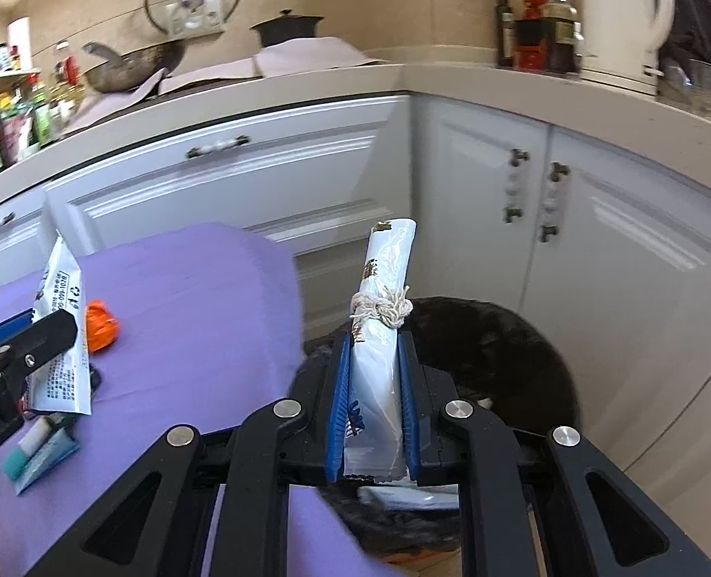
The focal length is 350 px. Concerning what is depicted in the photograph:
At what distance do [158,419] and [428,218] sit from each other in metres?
0.71

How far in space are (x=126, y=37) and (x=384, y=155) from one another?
1004 mm

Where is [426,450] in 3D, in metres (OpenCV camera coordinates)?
(0.015, 0.036, 0.070)

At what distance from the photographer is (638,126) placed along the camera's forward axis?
23.4 centimetres

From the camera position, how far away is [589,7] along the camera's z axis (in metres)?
0.34

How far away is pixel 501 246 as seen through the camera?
572mm

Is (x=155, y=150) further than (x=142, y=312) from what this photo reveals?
Yes

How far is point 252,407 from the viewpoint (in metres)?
0.21

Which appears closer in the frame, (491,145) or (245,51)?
(491,145)

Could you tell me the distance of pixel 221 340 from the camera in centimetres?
26.7

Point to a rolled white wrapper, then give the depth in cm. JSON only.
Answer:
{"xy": [376, 391], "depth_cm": 10.3}

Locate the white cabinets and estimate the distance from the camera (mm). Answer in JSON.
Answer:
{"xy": [628, 260], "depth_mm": 329}

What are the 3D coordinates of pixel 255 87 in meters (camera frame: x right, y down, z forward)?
(-0.193, -0.371, 0.555)

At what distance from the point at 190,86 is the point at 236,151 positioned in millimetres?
198

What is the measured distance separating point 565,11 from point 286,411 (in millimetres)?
891

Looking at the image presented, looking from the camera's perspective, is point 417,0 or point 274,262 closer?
point 274,262

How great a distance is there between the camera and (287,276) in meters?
0.43

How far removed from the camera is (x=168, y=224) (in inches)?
23.99

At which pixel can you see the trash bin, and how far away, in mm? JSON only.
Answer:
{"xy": [516, 344], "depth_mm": 352}

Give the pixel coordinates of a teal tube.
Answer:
(37, 448)

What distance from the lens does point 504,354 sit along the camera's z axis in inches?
14.44
